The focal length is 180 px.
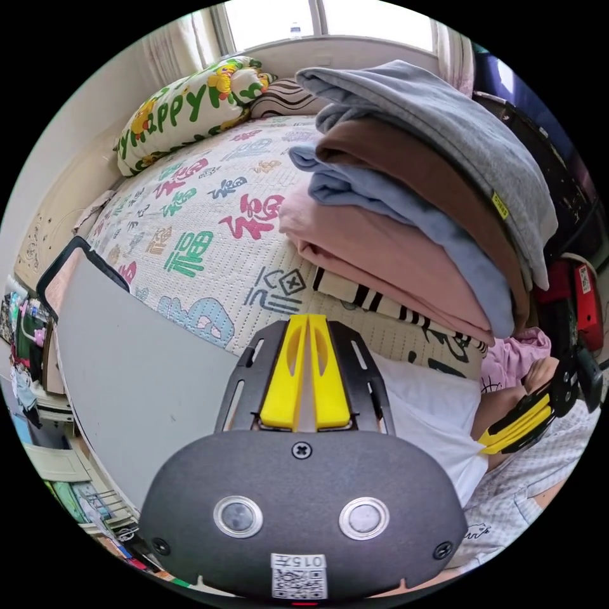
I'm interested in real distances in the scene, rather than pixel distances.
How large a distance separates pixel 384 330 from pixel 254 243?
244 millimetres

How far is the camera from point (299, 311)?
0.236 metres

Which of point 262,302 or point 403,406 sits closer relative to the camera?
point 403,406

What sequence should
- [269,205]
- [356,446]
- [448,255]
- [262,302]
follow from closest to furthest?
[356,446] < [448,255] < [262,302] < [269,205]

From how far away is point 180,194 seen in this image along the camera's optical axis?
38.3 centimetres

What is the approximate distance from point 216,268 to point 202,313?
81mm

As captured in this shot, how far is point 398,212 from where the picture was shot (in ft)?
0.535

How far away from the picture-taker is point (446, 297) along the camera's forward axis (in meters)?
0.184

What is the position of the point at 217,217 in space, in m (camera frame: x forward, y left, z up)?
(0.317, 0.185, 0.195)

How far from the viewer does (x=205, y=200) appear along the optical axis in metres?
0.346

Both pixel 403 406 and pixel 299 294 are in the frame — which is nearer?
pixel 403 406

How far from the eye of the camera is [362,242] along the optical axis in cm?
19.9

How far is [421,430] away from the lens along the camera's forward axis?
160 millimetres

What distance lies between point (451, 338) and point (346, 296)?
172 mm

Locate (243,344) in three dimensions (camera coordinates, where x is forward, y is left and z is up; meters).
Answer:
(0.223, 0.082, -0.045)

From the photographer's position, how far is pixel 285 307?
0.239m

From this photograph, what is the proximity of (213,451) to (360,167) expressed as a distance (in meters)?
0.220

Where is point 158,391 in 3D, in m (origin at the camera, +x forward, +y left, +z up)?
(0.203, 0.230, -0.126)

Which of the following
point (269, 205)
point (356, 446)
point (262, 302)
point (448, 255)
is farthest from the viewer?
point (269, 205)

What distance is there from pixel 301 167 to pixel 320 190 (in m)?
0.039

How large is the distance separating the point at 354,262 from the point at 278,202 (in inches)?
8.40

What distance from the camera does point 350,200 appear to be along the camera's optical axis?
0.634 ft

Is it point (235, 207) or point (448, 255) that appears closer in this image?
point (448, 255)
